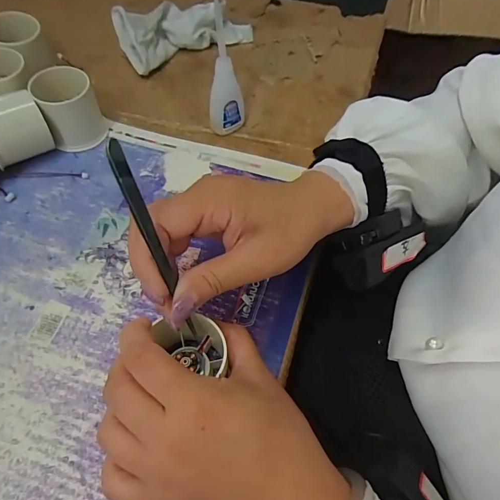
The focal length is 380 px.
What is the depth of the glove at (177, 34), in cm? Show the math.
Opposite edges: (129, 62), (250, 24)
Real span ~ 14.6 cm
Span in pixels = sqrt((250 - 129)**2 + (62 - 24)**2) = 127 px
Depth = focal length * real span / span in pixels = 380 * 14.6 / 127 = 43.7 cm
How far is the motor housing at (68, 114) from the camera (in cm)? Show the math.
Opposite edges: (50, 67), (91, 148)
Real span ~ 8.3 cm
Span in pixels = sqrt((91 - 50)**2 + (148 - 67)**2) = 91 px
Depth = focal length * real span / span in pixels = 380 * 8.3 / 91 = 34.7 cm
